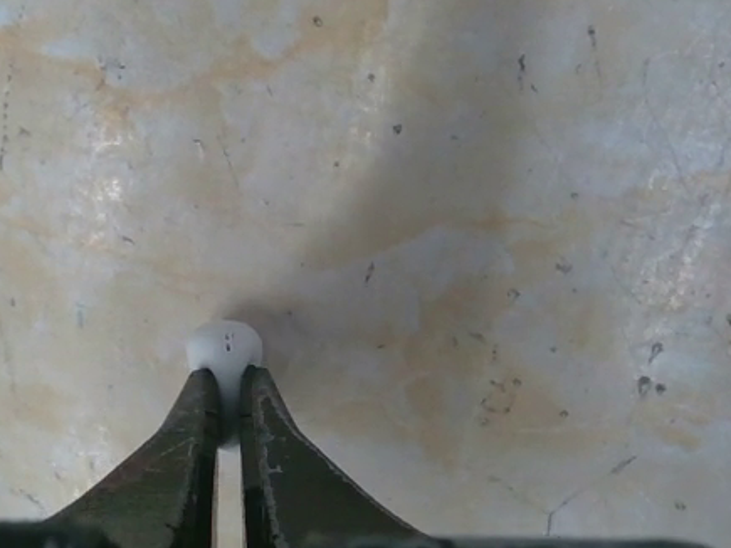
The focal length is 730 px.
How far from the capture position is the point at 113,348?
6.55 inches

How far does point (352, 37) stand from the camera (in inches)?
5.19

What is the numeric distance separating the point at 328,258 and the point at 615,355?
5.7 cm

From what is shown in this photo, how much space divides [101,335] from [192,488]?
93mm

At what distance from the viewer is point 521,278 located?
14.1cm

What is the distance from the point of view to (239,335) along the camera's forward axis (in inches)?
5.97

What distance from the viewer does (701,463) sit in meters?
0.147

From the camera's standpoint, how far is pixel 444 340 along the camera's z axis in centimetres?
14.9

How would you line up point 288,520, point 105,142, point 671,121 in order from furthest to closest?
point 105,142 > point 671,121 > point 288,520

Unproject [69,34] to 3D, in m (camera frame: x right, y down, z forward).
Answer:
(-0.061, -0.049, 0.142)

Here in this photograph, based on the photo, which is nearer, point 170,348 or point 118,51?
point 118,51

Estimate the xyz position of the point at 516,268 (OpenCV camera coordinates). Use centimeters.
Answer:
(2.7, -0.1, 14.1)

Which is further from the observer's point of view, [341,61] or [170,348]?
[170,348]

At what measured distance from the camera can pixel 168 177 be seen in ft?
0.487

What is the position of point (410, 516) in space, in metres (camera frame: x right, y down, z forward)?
(0.010, 0.054, 0.165)

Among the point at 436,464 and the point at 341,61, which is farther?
the point at 436,464

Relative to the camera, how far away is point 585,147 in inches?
5.16

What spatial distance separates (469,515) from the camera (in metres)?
0.161

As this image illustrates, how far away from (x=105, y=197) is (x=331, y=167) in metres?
0.052

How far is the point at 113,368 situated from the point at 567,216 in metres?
0.107

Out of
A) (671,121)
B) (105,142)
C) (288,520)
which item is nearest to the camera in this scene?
(288,520)

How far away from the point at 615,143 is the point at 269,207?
64 mm

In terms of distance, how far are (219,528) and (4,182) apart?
0.109 meters
